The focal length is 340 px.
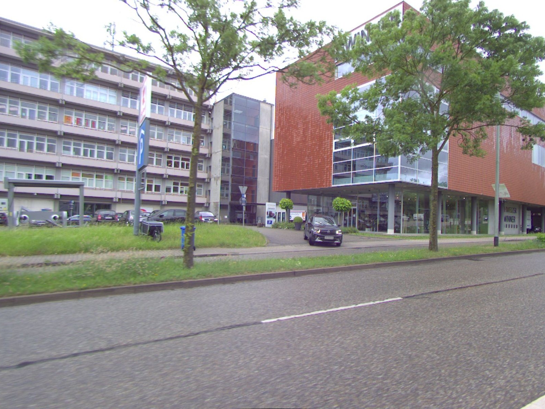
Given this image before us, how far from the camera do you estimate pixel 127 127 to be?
5397 centimetres

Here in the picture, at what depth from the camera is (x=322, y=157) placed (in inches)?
1288

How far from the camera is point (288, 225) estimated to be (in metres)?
33.3

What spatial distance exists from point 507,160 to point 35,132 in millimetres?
60878

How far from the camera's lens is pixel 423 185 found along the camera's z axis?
30.3 m

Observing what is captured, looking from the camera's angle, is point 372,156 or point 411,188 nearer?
point 372,156

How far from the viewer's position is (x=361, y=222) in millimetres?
34583

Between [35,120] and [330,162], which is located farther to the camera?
[35,120]

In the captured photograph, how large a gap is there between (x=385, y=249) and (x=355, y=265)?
320 centimetres

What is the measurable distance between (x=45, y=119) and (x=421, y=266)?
53.7 metres

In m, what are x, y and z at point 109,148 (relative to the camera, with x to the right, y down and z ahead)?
(-27.54, -9.15, 57.08)

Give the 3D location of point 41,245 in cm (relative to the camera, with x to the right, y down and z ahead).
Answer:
(-910, 157, 1329)

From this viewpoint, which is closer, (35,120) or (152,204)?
(35,120)

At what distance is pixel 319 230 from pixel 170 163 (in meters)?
52.6

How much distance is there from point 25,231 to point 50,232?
41.4 inches

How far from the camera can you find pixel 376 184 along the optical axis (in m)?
30.9

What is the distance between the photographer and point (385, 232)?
994 inches

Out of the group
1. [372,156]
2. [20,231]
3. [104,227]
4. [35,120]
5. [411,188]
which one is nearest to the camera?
[20,231]

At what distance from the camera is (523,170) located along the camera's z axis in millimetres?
41766

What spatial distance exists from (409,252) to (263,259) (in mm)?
5946

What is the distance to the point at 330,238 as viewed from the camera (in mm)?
18504

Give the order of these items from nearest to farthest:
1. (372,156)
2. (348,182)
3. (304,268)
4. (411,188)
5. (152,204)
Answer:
1. (304,268)
2. (372,156)
3. (348,182)
4. (411,188)
5. (152,204)

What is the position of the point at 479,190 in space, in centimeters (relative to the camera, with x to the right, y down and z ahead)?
(2142, -145, 3437)
